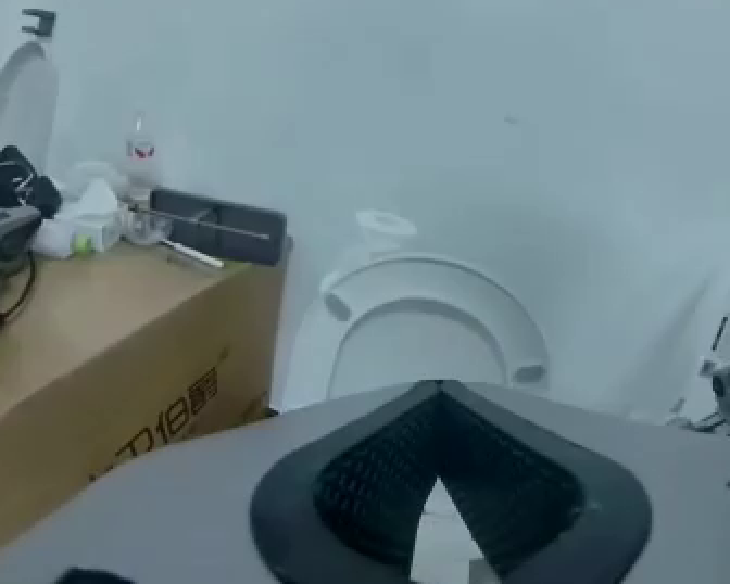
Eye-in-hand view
> Is the toilet seat at (411, 302) or is point (142, 270) the farther one from the camera? Reply in plain English.
Point (142, 270) is the farther one.
> How far does the camera sit from point (665, 285)? Reply in plain English.
About 55.3cm from the camera.
> Please tell me the depth of point (218, 46) as seen from the camera. Reply in plain English.
About 62.8cm from the camera.
> Point (348, 140) or point (263, 467), farther from camera? Reply in plain English.
Point (348, 140) is the more distant one.
> For this image, is point (707, 252) less than 30cm away from the camera? Return a boolean.
false
> Please report the distance between the lens and point (487, 140). Reply in plain English.
55.5cm from the camera.
